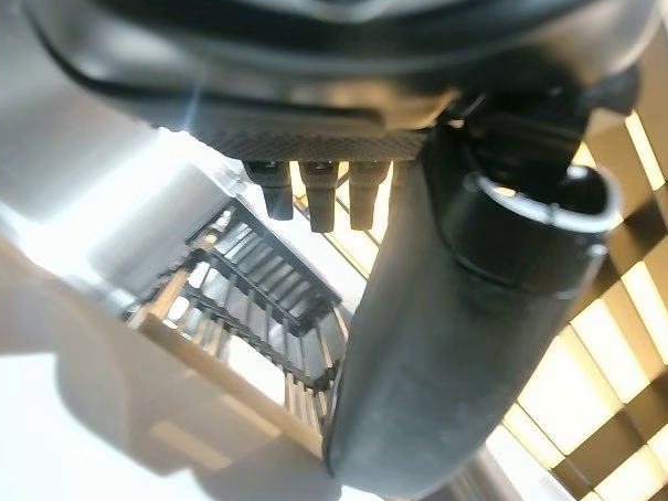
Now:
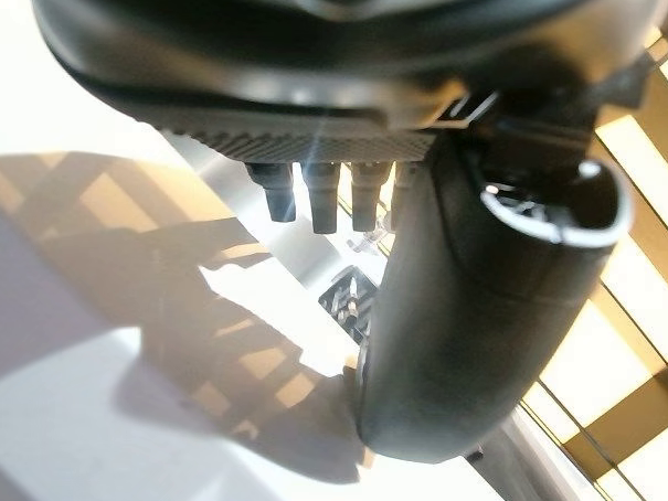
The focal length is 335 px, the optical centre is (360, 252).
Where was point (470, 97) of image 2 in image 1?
on the gripper
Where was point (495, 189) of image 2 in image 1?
moved
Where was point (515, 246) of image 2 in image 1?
on the gripper
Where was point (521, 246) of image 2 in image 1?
on the gripper
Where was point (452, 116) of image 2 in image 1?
on the gripper
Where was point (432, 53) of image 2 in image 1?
on the gripper
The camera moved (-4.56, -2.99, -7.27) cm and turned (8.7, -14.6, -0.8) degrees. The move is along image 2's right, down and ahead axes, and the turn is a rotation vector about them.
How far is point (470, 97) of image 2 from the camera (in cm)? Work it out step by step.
In image 1: it moves with the camera, so can't triangulate
Estimated depth ≈ 5.1 cm
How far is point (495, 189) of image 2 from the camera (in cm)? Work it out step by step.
In image 1: it moved, so can't triangulate
Estimated depth ≈ 5.2 cm
